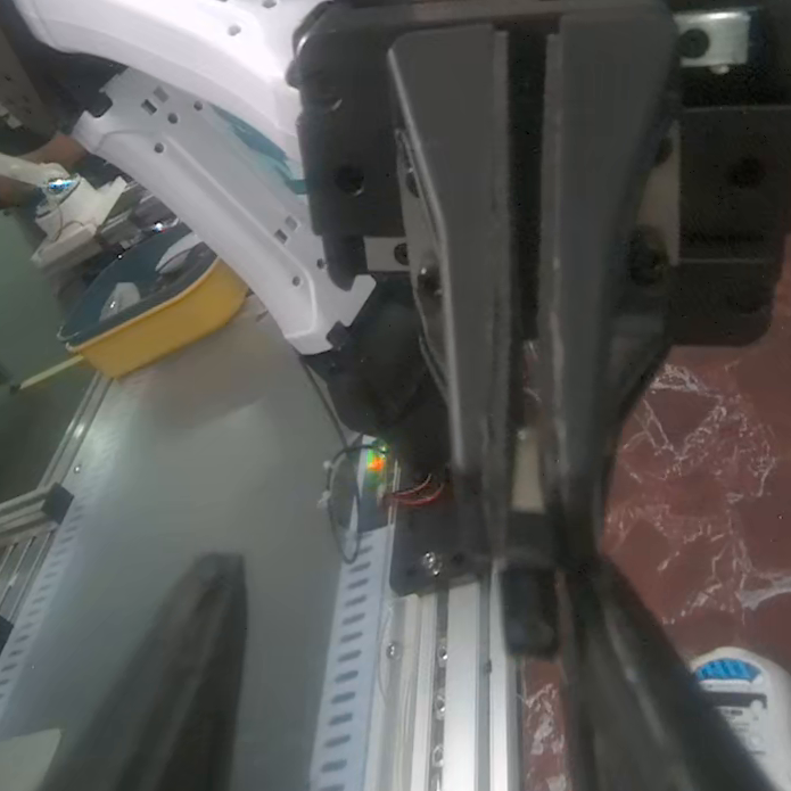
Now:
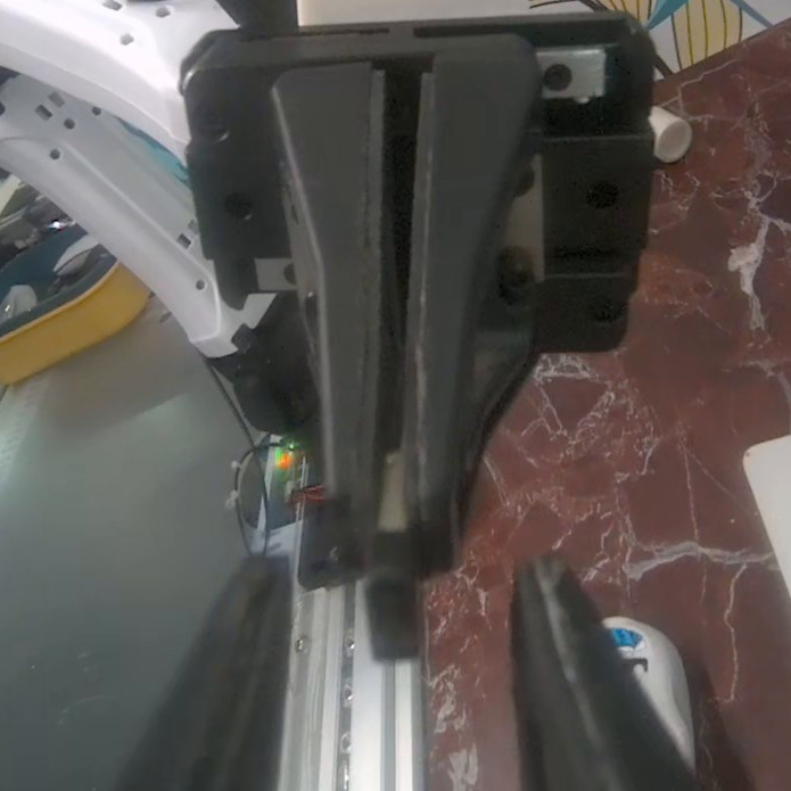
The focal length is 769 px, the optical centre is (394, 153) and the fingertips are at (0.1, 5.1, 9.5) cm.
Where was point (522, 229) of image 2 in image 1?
[657, 206]
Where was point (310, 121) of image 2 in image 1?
[429, 82]
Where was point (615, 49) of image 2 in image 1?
[760, 12]
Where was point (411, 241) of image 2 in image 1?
[540, 208]
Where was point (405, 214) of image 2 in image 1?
[533, 181]
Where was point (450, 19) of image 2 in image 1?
out of view
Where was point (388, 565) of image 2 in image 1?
[525, 548]
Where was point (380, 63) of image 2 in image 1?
[503, 24]
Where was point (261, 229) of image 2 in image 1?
[372, 205]
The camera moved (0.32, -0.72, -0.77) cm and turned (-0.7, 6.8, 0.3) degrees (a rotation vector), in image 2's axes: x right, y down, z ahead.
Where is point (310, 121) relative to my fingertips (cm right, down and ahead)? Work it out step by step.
Match in image 1: (429, 82)
Lens distortion: small
Without the rotation = (429, 82) rotated by (0.7, -6.8, -0.3) degrees = (337, 72)
Shift in y = 72 − 121 = -49 px
Pixels from centre = 72 − 153 = -81 px
Depth = (focal length × move down − pixels from centre × move ahead) ÷ shift = (769 × (-0.72) − (-81) × (-0.77)) ÷ (-49) = (-553.68 − 62.37) ÷ (-49) = -616.05 ÷ (-49) = 12.6 cm
Right of the camera = (x − centre x) × depth ÷ focal length = (310 − 394) × 12.6 ÷ 769 = -1.4 cm
Down from the camera = (y − centre y) × depth ÷ focal length = (121 − 153) × 12.6 ÷ 769 = -0.5 cm
From the fingertips = (right, down, depth) − fingertips = (-1.4, -0.5, 12.6) − (0.1, 5.1, 9.5) = (-1.5, -5.6, 3.1) cm
Between the fingers? no
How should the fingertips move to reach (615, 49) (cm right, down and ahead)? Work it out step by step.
Match in image 1: (760, 12)
Lens distortion: small
Without the rotation = (760, 12) rotated by (0.7, -6.8, -0.3) degrees = (654, 8)
Shift in y = 8 − 49 = -41 px
Pixels from centre = 8 − 153 = -145 px
Depth = (focal length × move down − pixels from centre × move ahead) ÷ shift = (769 × (-0.72) − (-145) × (-0.77)) ÷ (-41) = (-553.68 − 111.65) ÷ (-41) = -665.33 ÷ (-41) = 16.2 cm
Right of the camera ≈ 4.7 cm
Down from the camera ≈ -2.0 cm
From the fingertips = (right, down, depth) − fingertips = (4.7, -2.0, 16.2) − (0.1, 5.1, 9.5) = (4.6, -7.1, 6.7) cm
Between the fingers? no
